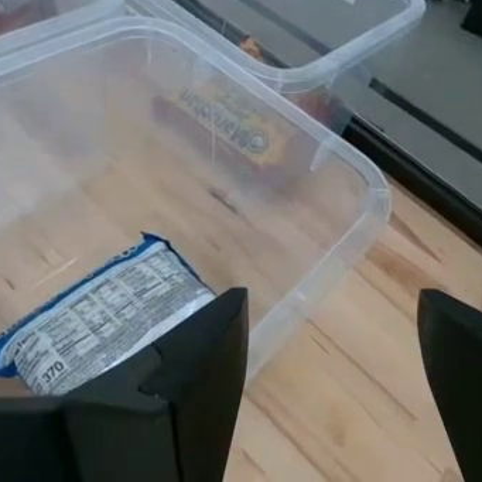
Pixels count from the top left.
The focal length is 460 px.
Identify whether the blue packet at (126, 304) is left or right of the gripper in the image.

Measured against the claw, the blue packet at (126, 304) lies left.

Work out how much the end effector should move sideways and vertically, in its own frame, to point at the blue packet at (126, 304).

The sideways and vertical offset from the gripper's axis to the blue packet at (126, 304) is 3.9 in left and 2.7 in down.

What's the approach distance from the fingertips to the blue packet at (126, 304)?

The blue packet at (126, 304) lies ahead of the gripper tips, along the gripper axis, by 4.8 in.

